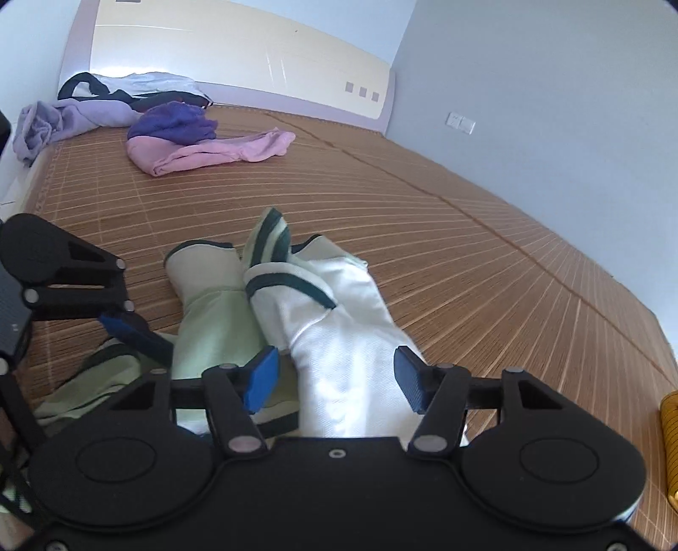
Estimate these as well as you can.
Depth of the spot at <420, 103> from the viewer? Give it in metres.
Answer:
Roughly 1.658 metres.
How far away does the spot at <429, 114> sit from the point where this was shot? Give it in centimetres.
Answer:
Roughly 163.9 centimetres.
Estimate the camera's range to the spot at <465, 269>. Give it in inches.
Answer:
Roughly 16.5 inches.
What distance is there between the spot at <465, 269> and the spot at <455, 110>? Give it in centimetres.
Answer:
Roughly 152.0 centimetres.
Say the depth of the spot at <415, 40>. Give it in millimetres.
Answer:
Roughly 1542 millimetres.
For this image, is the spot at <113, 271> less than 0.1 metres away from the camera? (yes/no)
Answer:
No.
